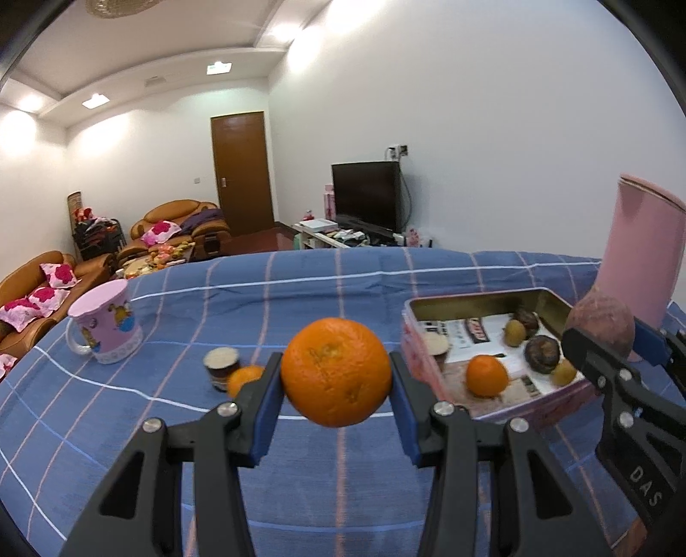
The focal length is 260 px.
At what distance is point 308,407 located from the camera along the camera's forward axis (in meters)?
0.092

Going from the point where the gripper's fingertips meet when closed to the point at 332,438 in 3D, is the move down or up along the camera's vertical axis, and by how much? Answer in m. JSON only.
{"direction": "down", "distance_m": 0.071}

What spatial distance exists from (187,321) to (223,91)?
4.589 metres

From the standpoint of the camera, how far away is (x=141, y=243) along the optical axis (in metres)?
2.631

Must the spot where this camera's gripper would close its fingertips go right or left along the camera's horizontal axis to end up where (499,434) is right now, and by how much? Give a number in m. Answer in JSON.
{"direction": "right", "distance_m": 0.053}

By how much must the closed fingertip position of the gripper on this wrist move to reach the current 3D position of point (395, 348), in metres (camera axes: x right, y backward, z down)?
(0.061, -0.130, 0.022)

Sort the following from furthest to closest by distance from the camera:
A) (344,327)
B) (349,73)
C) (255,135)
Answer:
1. (255,135)
2. (349,73)
3. (344,327)

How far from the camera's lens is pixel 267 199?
415.1cm

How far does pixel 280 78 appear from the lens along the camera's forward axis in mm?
2800

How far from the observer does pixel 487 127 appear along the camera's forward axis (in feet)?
2.962

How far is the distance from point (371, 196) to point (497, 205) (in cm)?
86.3

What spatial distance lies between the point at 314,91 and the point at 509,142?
7.179ft

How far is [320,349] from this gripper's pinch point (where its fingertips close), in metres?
0.037

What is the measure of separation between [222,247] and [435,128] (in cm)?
274.3

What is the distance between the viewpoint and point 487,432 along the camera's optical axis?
0.216 ft

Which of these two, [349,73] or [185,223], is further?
[185,223]

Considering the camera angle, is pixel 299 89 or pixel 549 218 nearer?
pixel 549 218

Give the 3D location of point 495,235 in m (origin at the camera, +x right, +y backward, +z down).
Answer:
(0.774, -1.077, -0.280)

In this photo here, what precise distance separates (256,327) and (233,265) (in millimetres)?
102

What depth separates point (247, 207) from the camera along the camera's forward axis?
13.196ft

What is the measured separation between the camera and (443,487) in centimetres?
4.5

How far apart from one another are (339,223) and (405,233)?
69.7 centimetres

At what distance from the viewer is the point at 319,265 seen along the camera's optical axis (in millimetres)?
328

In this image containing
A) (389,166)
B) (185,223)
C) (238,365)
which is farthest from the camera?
(185,223)

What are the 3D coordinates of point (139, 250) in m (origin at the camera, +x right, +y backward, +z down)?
(-2.356, -2.479, -0.516)

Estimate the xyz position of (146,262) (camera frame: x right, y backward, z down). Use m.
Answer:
(-1.476, -1.656, -0.235)

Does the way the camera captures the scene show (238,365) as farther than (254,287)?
No
